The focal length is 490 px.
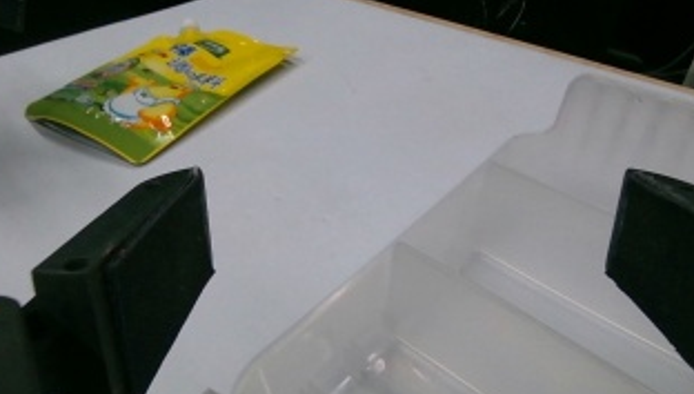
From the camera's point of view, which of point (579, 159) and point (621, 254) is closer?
point (621, 254)

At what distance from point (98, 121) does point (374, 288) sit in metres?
0.28

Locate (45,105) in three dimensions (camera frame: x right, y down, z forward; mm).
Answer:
(-234, -71, 380)

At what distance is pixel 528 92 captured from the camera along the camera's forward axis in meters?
0.41

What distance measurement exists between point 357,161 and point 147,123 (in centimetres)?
16.3

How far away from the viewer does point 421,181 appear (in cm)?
32.6

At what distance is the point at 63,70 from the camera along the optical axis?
0.48 meters

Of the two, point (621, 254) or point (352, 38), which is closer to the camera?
point (621, 254)

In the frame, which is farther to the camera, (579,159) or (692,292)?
(579,159)

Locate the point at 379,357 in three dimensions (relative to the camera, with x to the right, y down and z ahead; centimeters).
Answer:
(1.5, 7.3, 22.4)

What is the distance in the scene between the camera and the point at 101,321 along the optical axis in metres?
0.06

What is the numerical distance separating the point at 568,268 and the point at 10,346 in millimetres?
234

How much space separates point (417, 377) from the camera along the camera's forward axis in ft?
0.71

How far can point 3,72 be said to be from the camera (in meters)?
0.49

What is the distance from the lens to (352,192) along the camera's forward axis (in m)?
0.32

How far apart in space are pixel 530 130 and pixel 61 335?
35.9cm

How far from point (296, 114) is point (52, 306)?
346mm

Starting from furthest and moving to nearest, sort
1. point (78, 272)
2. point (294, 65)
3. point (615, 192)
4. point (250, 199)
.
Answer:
point (294, 65), point (250, 199), point (615, 192), point (78, 272)

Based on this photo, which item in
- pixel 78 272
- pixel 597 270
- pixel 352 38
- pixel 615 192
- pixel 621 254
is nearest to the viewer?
pixel 78 272

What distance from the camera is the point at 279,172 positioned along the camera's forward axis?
1.114 feet

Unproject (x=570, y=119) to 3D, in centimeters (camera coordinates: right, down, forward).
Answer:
(11.9, -4.1, 25.0)

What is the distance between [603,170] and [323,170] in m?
0.18

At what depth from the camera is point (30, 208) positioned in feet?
1.05
